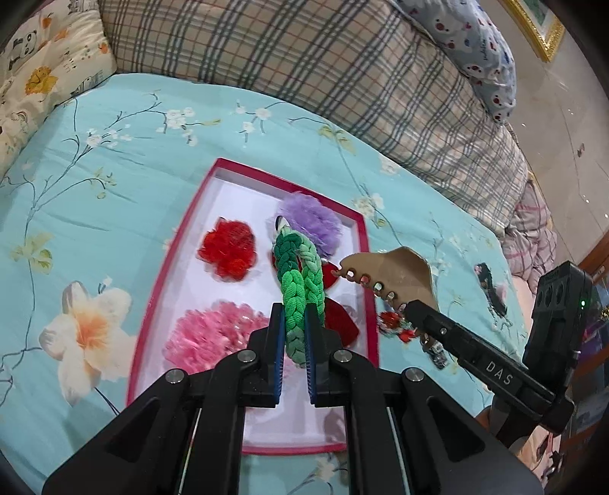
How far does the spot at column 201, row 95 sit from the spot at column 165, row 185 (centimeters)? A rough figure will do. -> 19 cm
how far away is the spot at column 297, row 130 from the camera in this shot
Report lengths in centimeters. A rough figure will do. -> Roughly 35 cm from the viewpoint.
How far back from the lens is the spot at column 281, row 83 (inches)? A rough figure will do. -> The camera is 14 in from the spot at column 281, row 83.
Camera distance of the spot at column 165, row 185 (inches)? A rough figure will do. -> I'd estimate 9 in.
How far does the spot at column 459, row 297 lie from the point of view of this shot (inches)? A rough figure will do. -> It's roughly 14 in from the lens.
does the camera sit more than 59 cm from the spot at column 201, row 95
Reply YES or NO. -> NO
